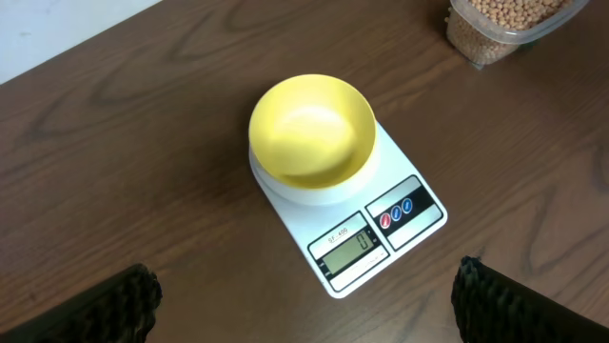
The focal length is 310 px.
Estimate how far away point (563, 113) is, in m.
0.383
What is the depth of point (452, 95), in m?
0.394
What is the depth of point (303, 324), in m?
0.310
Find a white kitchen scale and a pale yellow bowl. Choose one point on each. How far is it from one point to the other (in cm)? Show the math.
White kitchen scale: at (354, 233), depth ≈ 32.0 cm
Pale yellow bowl: at (311, 122), depth ≈ 33.7 cm
Difference across the image ≈ 12.6 cm
Depth difference = 33.7 - 32.0 = 1.7 cm
Straight-line distance = √(difference across the image² + depth difference²) = √(12.6² + 1.7²) = 12.7 cm
